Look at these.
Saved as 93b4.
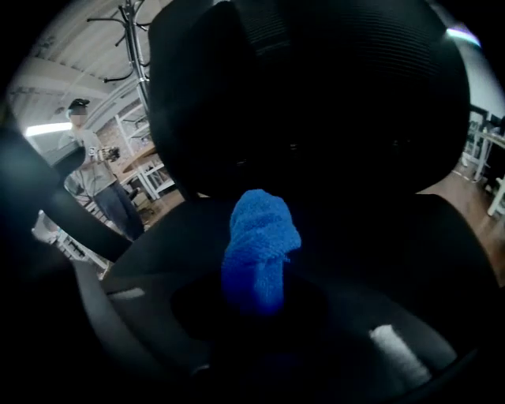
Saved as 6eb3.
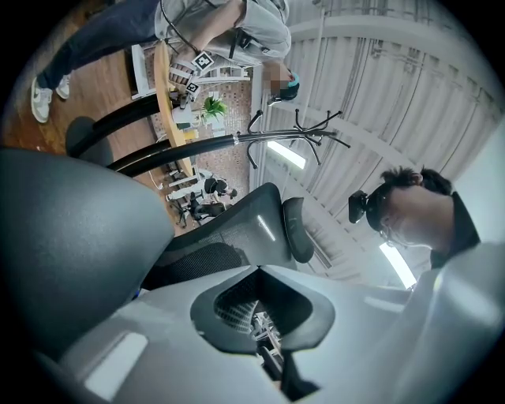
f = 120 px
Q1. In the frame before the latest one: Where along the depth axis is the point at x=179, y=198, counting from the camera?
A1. 1.78m.

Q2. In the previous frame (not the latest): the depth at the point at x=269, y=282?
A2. 0.07m.

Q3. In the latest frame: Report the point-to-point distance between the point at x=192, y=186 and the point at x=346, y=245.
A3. 3.21m.

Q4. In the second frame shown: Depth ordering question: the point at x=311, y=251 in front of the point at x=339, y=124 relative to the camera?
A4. Yes.

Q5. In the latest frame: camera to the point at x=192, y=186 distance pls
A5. 2.20m.

